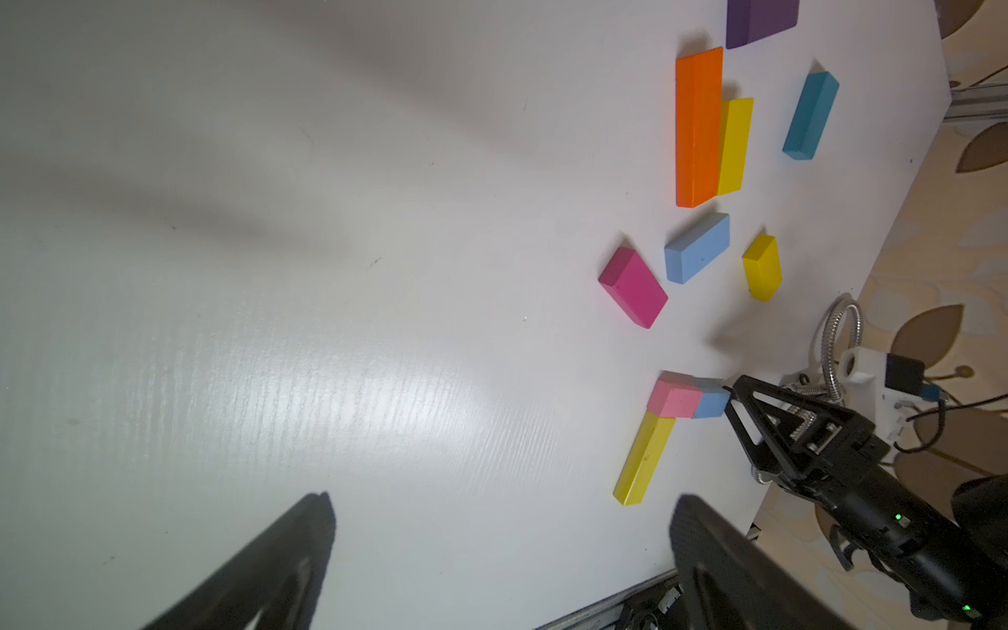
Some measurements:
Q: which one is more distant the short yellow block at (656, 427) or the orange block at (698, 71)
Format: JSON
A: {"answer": "short yellow block"}
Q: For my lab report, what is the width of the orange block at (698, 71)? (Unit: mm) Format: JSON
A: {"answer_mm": 30}
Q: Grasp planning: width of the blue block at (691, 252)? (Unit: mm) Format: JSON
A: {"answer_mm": 31}
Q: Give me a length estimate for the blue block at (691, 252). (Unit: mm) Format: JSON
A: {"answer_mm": 65}
